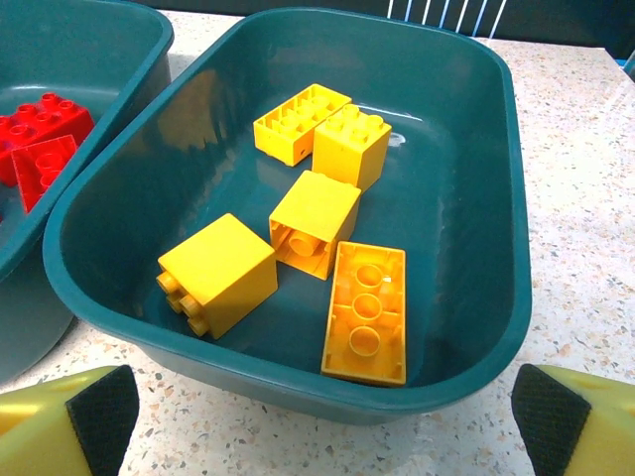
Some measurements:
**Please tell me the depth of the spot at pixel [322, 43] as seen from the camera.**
Approximately 25.7 centimetres.

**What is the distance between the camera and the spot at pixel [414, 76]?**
Roughly 26.6 centimetres from the viewpoint.

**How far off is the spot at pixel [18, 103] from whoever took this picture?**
Looks like 27.1 centimetres.

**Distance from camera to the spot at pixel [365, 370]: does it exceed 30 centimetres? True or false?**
False

